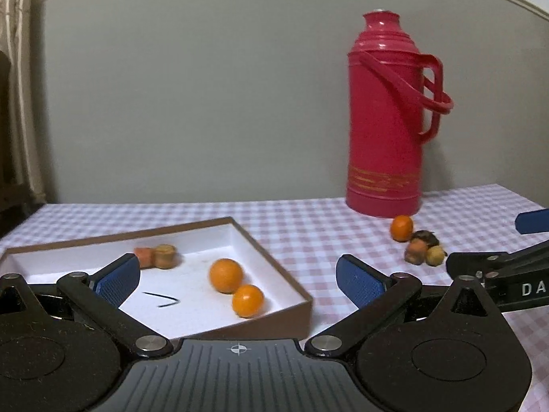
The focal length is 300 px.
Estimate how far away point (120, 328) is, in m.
0.066
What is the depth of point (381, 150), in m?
0.466
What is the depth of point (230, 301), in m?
0.302
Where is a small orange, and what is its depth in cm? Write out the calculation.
Location: (249, 297)
Opposite edges: (234, 292), (260, 309)
Size in the image = √((260 - 234)² + (309 - 292)²) = 31 px
Real size ≈ 2.9 cm
Depth = focal length × real size / size in the image = 300 × 2.9 / 31 = 28.1 cm
